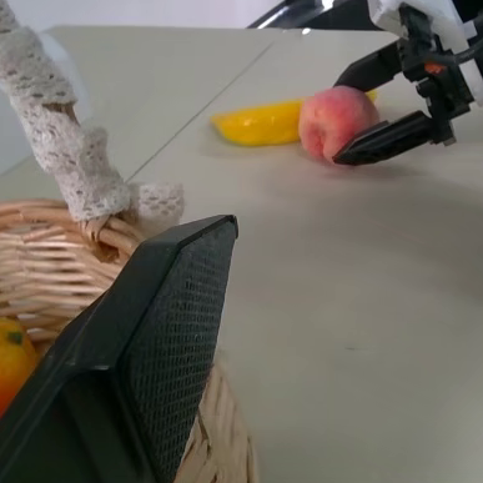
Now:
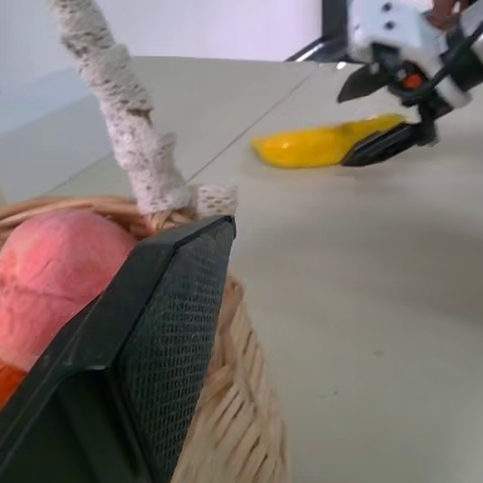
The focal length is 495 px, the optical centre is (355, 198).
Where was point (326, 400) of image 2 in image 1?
[298, 403]
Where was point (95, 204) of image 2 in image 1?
[23, 209]
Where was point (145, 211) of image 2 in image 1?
[78, 218]
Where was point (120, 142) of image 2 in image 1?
[38, 143]
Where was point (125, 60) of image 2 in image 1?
[33, 47]
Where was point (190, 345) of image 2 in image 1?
on the gripper
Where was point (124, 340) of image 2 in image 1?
on the gripper
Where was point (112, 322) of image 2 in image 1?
on the gripper
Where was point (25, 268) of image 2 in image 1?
out of view
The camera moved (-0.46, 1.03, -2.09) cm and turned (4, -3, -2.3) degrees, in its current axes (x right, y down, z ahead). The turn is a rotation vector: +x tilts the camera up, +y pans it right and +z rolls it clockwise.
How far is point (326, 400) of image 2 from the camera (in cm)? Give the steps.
In image 1: (298, 403)
Lens distortion: small
With the camera's turn undone = (298, 403) rotated by (-4, 3, 2.3) degrees = (314, 442)
Disparity in y = 442 − 400 = 42 px
Pixels from centre = 442 − 198 = 244 px
Depth = (focal length × move down − pixels from centre × move ahead) / disparity = (495 × 1.03 − 244 × (-2.09)) / 42 = (509.85 − (-509.96)) / 42 = 1019.81 / 42 = 24.3 cm
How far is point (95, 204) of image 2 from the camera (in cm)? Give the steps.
In image 1: (23, 209)
Lens distortion: too large to triangulate
Depth by eye ≈ 21.1 cm
